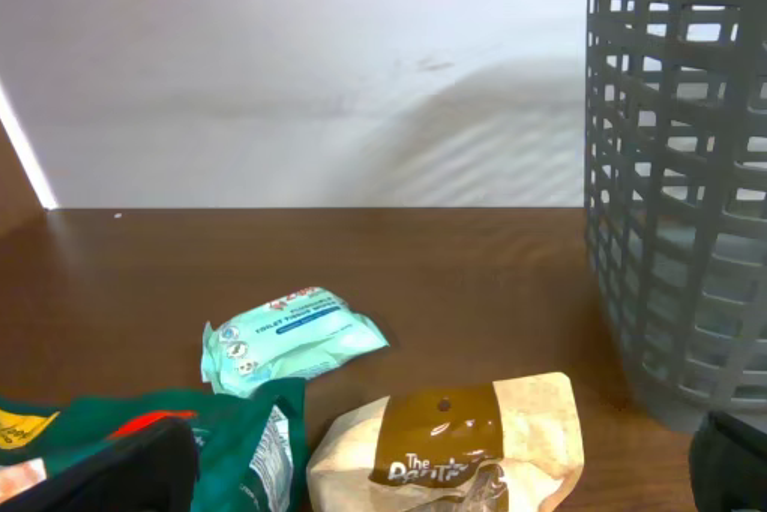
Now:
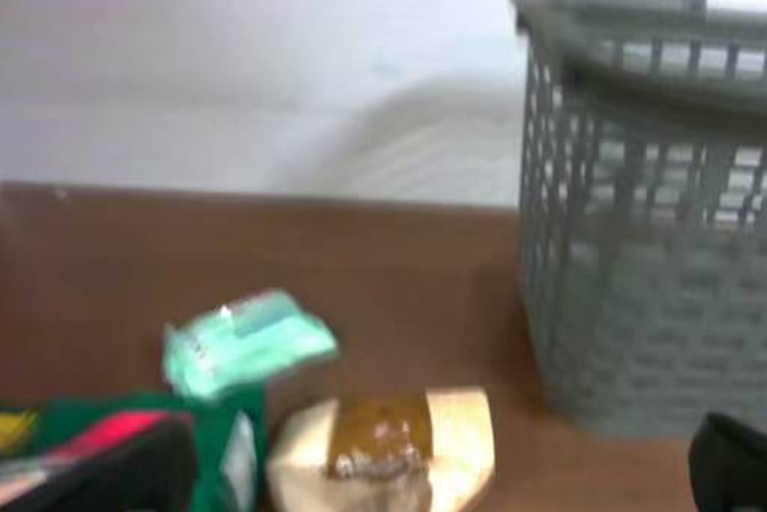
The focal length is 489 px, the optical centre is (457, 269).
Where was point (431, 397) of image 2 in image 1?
[499, 389]
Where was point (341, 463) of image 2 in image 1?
[392, 466]
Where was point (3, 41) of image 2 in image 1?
[69, 68]
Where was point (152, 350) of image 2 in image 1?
[192, 353]
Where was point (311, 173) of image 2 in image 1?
[359, 181]
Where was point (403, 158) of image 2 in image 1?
[452, 160]
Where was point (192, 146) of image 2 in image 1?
[241, 160]
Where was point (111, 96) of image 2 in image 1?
[164, 114]
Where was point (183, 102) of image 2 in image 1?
[232, 115]
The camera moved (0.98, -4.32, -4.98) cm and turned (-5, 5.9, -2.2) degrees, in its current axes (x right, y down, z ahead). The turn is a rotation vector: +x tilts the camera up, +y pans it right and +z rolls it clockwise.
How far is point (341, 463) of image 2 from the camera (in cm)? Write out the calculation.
Same point in image 1: (392, 466)
Lens distortion: small
With the camera's turn undone = (392, 466) rotated by (5, -5.9, 2.2) degrees = (336, 418)
Parallax in y = 418 - 463 = -45 px
Pixels from centre = 418 - 269 = 149 px
Depth = (focal length * move down - pixels from centre * move ahead) / parallax = (489 * (-4.32) - 149 * (-4.98)) / (-45) = (-2112.48 - (-742.02)) / (-45) = -1370.46 / (-45) = 30.5 cm
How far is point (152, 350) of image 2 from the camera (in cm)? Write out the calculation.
Same point in image 1: (192, 353)
Lens distortion: small
With the camera's turn undone = (192, 353) rotated by (5, -5.9, 2.2) degrees = (124, 302)
Parallax in y = 302 - 350 = -48 px
Pixels from centre = 302 - 269 = 33 px
Depth = (focal length * move down - pixels from centre * move ahead) / parallax = (489 * (-4.32) - 33 * (-4.98)) / (-48) = (-2112.48 - (-164.34)) / (-48) = -1948.14 / (-48) = 40.6 cm
